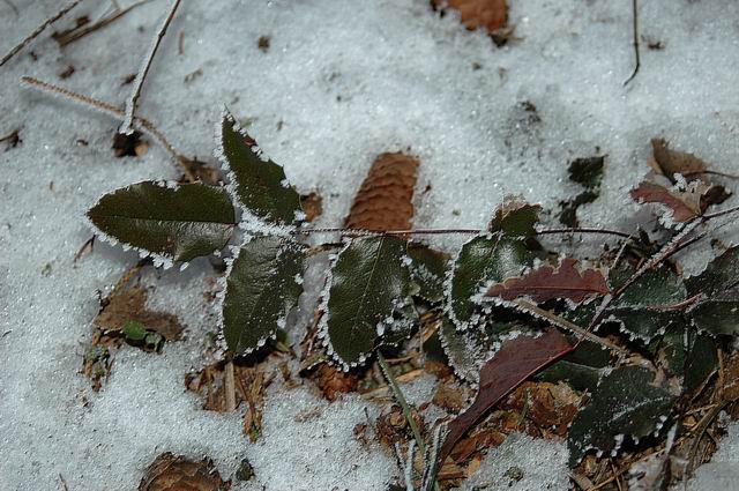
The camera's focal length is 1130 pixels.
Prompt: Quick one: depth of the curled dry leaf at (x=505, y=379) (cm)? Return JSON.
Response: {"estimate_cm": 42.3}

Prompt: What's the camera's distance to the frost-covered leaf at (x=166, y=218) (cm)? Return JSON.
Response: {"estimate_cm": 41.4}

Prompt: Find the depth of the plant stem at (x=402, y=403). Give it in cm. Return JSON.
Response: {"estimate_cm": 43.5}

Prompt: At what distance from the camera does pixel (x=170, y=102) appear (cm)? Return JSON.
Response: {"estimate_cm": 48.3}

